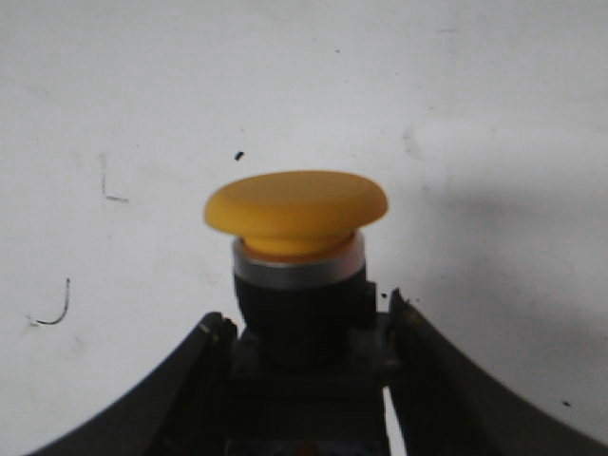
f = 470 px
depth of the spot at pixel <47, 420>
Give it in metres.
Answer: It's roughly 0.31 metres from the lens.
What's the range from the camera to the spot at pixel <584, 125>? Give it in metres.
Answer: Its depth is about 0.21 metres.
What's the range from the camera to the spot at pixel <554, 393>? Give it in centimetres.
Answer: About 21 centimetres.
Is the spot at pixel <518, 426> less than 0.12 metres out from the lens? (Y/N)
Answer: Y
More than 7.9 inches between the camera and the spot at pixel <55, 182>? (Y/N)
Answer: Y
